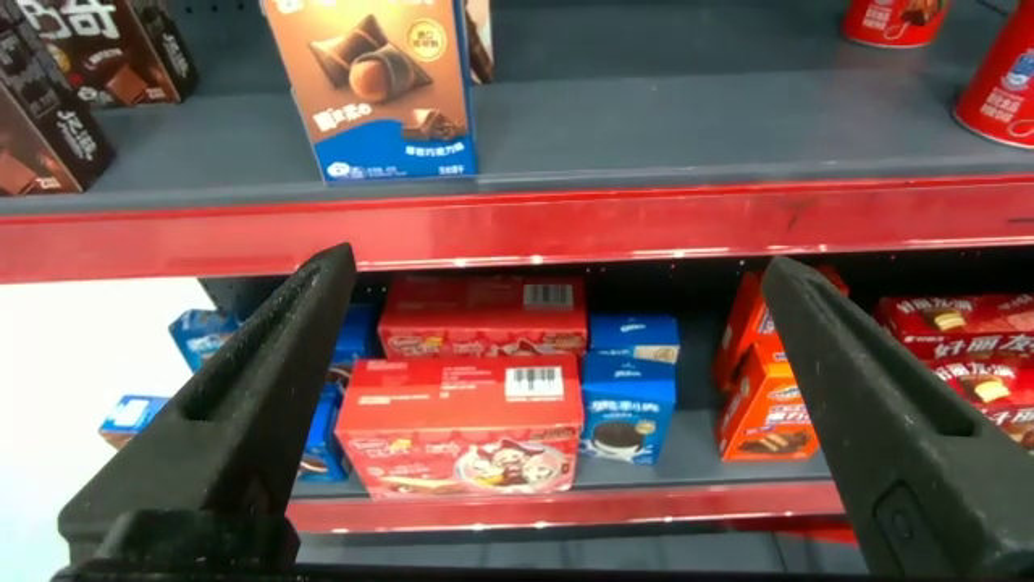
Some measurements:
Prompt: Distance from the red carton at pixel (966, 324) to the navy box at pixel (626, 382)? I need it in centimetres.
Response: 39.9

